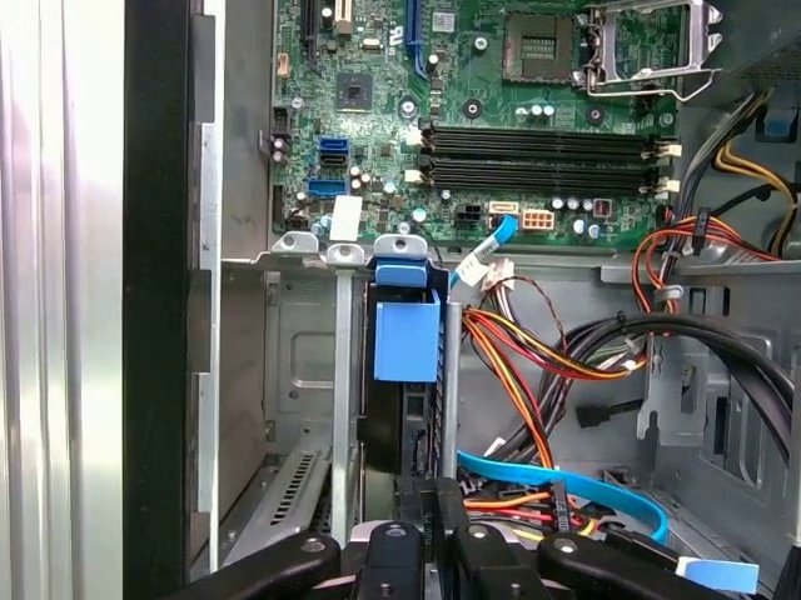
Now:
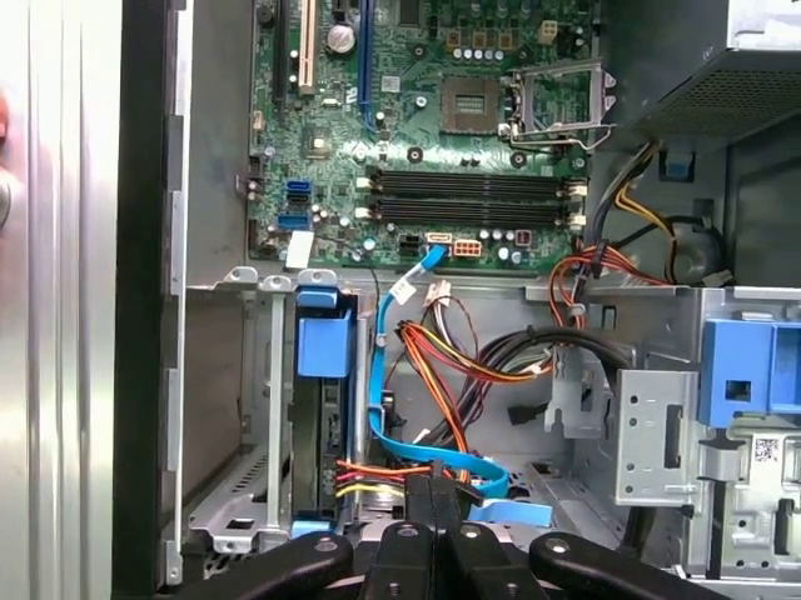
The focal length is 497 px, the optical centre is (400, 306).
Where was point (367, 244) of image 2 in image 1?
[416, 215]
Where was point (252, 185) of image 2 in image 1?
[278, 143]
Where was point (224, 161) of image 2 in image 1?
[247, 112]
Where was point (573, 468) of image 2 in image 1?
[656, 477]
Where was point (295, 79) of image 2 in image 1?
[330, 13]
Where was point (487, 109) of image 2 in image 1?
[559, 53]
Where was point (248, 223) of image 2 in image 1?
[272, 189]
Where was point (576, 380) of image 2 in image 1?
[675, 377]
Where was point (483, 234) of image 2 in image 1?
[557, 203]
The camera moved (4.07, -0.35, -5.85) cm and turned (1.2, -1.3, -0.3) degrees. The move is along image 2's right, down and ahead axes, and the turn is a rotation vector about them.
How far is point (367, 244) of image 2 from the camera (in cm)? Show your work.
Same point in image 1: (416, 215)
Lens distortion: small
With the camera's turn undone = (416, 215) rotated by (-1.2, 1.3, 0.3) degrees = (428, 226)
Parallax in x = 428 - 367 = 61 px
Pixels from centre = 428 - 400 = 28 px
Depth = (focal length · move right - pixels from centre · move ahead) / parallax = (497 · 4.07 - 28 · (-5.85)) / 61 = (2022.79 - (-163.8)) / 61 = 2186.59 / 61 = 35.8 cm
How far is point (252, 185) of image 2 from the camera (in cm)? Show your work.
Same point in image 1: (278, 143)
Lens distortion: small
With the camera's turn undone = (278, 143) rotated by (-1.2, 1.3, 0.3) degrees = (291, 155)
Parallax in x = 291 - 252 = 39 px
Pixels from centre = 291 - 400 = -109 px
Depth = (focal length · move right - pixels from centre · move ahead) / parallax = (497 · 4.07 - (-109) · (-5.85)) / 39 = (2022.79 - 637.65) / 39 = 1385.14 / 39 = 35.5 cm
